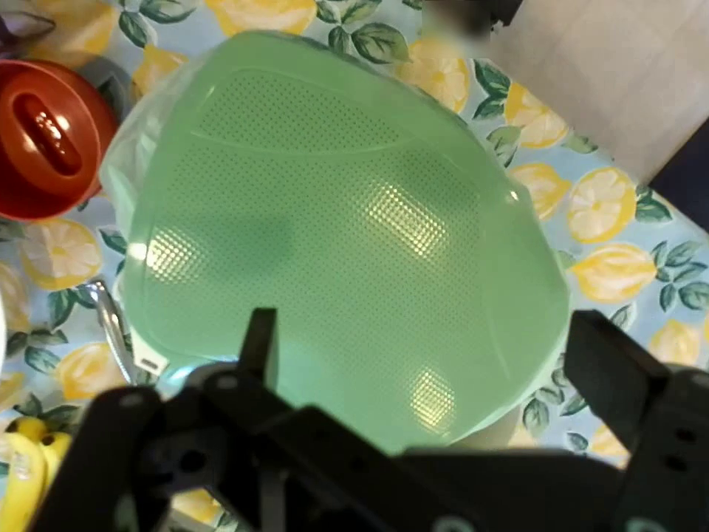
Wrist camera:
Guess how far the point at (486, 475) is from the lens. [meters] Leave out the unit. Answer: 0.093
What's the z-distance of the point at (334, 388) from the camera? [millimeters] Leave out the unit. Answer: 340
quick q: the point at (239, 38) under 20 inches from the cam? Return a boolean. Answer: True
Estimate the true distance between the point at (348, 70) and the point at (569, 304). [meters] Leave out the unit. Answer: 0.200
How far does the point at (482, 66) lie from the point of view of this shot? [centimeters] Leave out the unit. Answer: 50.3
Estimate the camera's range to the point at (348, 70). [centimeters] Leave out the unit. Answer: 28.7
